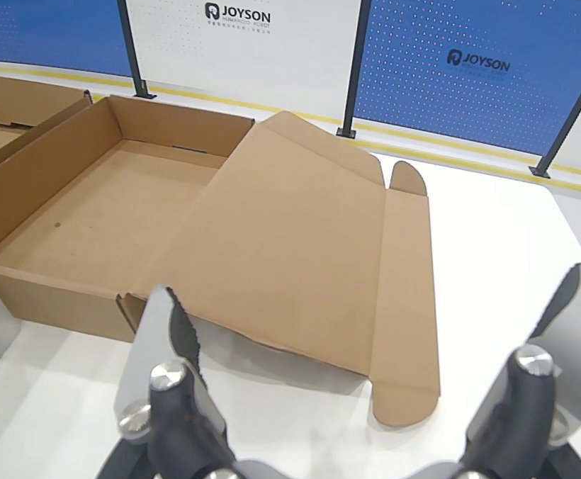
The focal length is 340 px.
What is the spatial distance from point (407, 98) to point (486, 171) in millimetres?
740

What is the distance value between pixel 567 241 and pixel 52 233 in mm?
661

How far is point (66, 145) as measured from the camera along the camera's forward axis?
0.47 meters

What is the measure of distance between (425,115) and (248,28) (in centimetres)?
128.5

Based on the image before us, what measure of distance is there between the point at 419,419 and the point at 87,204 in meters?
0.44

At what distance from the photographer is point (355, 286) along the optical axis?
340 mm

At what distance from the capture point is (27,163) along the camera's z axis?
1.387 ft

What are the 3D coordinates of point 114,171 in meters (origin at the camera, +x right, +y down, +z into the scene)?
(-0.232, -0.089, 0.499)

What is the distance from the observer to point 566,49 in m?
1.79

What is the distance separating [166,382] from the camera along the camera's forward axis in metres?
0.08

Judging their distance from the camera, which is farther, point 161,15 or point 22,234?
point 161,15

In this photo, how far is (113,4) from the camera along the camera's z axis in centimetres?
237.8

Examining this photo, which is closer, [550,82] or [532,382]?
[532,382]

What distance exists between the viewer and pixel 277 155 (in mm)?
448

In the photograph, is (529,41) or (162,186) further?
(529,41)

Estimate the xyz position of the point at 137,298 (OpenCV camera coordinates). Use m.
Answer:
(-0.115, 0.046, 0.275)

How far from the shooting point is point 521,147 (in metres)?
2.24

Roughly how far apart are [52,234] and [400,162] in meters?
0.44

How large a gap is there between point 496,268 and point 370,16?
2.16 metres

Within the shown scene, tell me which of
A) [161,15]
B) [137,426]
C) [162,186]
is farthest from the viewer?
[161,15]

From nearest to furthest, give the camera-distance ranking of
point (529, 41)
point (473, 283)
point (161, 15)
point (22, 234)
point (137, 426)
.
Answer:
1. point (137, 426)
2. point (473, 283)
3. point (22, 234)
4. point (529, 41)
5. point (161, 15)

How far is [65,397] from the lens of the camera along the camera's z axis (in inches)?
10.85

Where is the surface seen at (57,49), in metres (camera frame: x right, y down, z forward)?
(-1.626, -1.332, 2.666)
